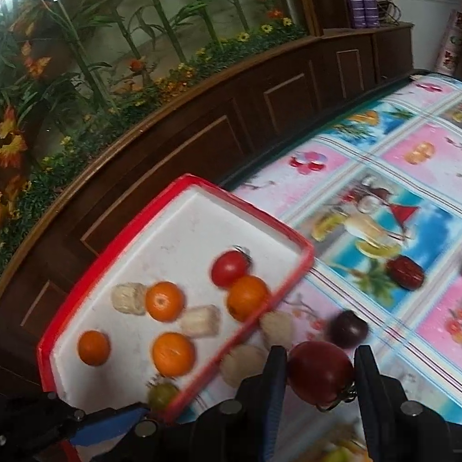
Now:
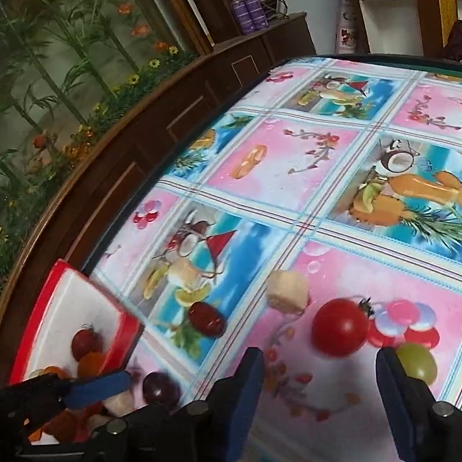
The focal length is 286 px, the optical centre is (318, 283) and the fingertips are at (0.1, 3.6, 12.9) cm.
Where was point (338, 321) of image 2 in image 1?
out of view
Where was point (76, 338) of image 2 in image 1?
[222, 258]
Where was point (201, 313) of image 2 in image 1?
[408, 266]
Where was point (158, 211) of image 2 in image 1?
[324, 164]
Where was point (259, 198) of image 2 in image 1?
[436, 187]
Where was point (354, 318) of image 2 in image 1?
out of view
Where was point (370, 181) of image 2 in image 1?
out of view
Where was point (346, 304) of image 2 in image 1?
out of view
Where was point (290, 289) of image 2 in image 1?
out of view
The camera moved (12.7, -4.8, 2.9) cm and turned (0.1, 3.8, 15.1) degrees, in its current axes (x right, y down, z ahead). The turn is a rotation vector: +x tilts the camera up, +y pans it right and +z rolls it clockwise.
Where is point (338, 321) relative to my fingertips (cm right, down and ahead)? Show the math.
Same point in image 1: out of view, so can't triangulate
Depth: about 14.4 cm
Right of the camera = (x - centre x) * depth / focal length = (338 - 318) * 14.4 / 286 = 1.0 cm
Down from the camera = (y - centre y) * depth / focal length = (321 - 283) * 14.4 / 286 = 1.9 cm
Offset = (right, down, depth) - fingertips = (1.0, 1.9, 14.4) - (0.1, 3.6, 12.9) = (0.9, -1.7, 1.5) cm
Between the fingers? no
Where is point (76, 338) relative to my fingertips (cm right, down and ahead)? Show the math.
Same point in image 1: (222, 258)
Lens distortion: too large to triangulate
Depth: about 18.4 cm
Right of the camera: about -21.8 cm
Down from the camera: about 5.0 cm
Offset = (right, down, depth) - fingertips = (-21.8, 5.0, 18.4) - (0.1, 3.6, 12.9) = (-21.9, 1.4, 5.5) cm
Between the fingers? no
